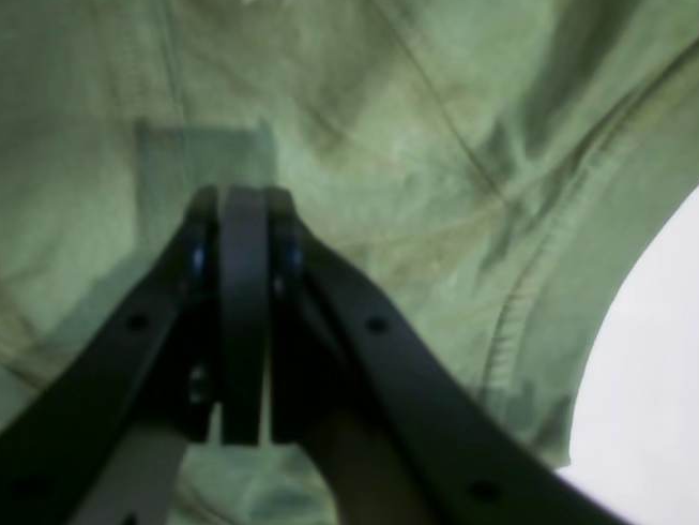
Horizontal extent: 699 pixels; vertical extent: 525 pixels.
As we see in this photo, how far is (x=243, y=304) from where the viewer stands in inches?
3.53

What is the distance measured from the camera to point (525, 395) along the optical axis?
0.196m

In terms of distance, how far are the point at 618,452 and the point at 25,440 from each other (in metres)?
0.200

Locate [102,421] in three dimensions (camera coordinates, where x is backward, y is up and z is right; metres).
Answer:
(-0.061, -0.018, -0.027)

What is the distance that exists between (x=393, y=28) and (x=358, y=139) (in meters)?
0.027

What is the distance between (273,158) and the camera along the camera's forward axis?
0.515 ft

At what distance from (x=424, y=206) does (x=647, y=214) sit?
0.063 metres

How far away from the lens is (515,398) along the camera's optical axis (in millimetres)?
196

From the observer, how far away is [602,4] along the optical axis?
0.496 feet

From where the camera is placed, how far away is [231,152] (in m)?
0.155

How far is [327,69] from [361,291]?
8.0cm

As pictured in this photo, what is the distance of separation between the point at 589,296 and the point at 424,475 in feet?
0.469

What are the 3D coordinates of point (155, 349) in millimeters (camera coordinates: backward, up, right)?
(-74, -11, -26)

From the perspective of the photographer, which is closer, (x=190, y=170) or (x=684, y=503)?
(x=190, y=170)

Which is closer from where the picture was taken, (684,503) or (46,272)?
(46,272)

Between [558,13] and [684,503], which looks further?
[684,503]

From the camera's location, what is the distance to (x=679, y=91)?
0.164m

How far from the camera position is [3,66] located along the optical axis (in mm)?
135

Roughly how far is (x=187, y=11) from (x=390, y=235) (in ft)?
0.258

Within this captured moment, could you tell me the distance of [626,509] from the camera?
219mm

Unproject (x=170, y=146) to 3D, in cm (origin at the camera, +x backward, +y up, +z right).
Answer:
(-15.2, 3.1, -4.8)
